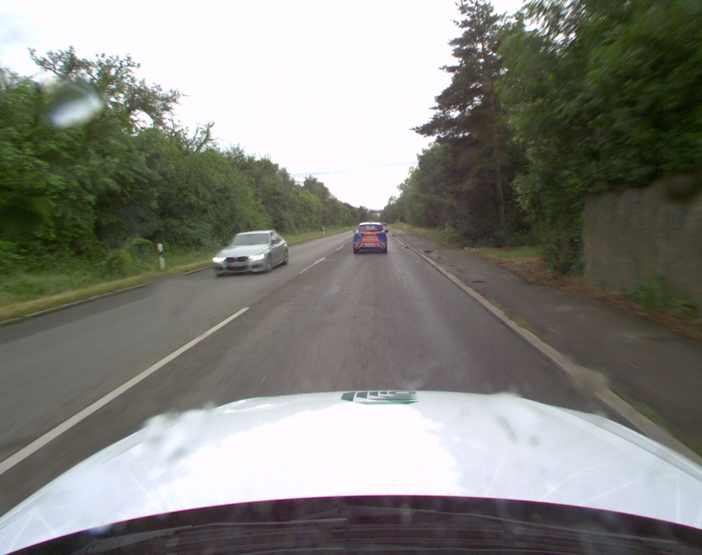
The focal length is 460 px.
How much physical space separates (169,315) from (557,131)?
329 inches

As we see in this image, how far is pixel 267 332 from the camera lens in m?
6.71

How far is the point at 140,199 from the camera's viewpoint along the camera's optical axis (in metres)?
20.9

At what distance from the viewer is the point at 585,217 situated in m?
8.57

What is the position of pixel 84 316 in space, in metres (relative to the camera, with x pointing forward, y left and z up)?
(9.31, 5.13, -0.68)

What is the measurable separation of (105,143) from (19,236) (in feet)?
16.0

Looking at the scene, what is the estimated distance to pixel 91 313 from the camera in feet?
31.1

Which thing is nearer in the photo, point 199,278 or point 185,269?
point 199,278

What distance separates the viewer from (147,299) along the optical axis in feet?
36.7

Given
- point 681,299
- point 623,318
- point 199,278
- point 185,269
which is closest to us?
point 681,299

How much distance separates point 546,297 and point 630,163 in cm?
267

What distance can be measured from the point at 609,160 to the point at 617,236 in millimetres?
1336

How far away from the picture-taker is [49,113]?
16726mm

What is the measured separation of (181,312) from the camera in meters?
8.85

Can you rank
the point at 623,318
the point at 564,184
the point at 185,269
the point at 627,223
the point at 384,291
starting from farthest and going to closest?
1. the point at 185,269
2. the point at 384,291
3. the point at 564,184
4. the point at 627,223
5. the point at 623,318

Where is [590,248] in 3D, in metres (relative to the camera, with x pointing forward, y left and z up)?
(8.56, -4.63, 0.56)

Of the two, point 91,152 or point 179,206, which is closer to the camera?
point 91,152

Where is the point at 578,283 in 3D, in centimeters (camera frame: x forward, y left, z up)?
(890, -451, -10)

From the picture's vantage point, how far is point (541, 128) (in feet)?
27.4

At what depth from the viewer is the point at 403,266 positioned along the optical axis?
15537mm

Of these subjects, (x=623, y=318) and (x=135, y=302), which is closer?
(x=623, y=318)

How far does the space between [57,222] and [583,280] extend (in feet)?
56.2

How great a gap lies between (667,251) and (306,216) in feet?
216
